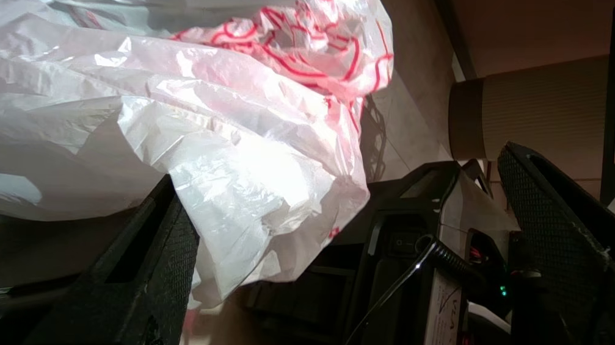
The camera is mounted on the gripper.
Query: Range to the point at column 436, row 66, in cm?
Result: 103.9 centimetres
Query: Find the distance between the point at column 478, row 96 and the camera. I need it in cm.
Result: 106.2 centimetres
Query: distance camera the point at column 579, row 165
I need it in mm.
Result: 989 millimetres
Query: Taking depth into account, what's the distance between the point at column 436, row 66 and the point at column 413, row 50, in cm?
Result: 13.6 centimetres
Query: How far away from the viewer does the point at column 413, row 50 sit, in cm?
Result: 93.7 centimetres
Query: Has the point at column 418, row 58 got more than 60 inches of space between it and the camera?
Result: No
